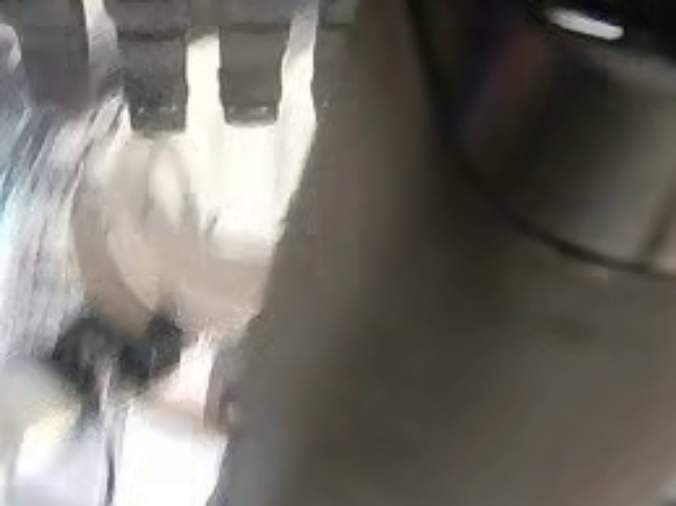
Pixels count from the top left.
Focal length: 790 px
Of the spot at [536, 35] and the spot at [465, 499], nearest the camera position is the spot at [536, 35].
Measured point to point, the spot at [465, 499] and the spot at [338, 345] are 0.7 inches apart.
Taking depth into account, the spot at [66, 6] and the spot at [497, 439] are 3.6 inches apart.
When the spot at [66, 6] and the spot at [392, 332] are compared by camera distance, the farther is the spot at [66, 6].
From the spot at [392, 332] to the spot at [536, 35] it is 1.0 inches.
The camera is separated from the spot at [338, 345] by 2.7 inches.
The distance between the camera and the spot at [497, 439] comes out to 2.6 inches.
From the lens, the spot at [379, 89] is about 2.3 inches away.
